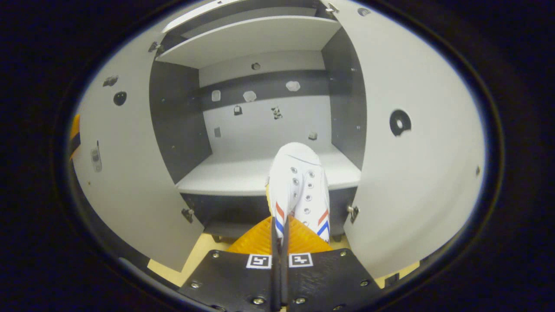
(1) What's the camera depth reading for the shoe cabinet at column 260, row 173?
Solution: 34.7 cm.
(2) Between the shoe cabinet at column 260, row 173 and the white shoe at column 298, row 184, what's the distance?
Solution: 20.5 cm.
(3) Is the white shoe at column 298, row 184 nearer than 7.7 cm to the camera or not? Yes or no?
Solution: No.
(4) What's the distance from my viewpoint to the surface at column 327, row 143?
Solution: 50.3 cm.
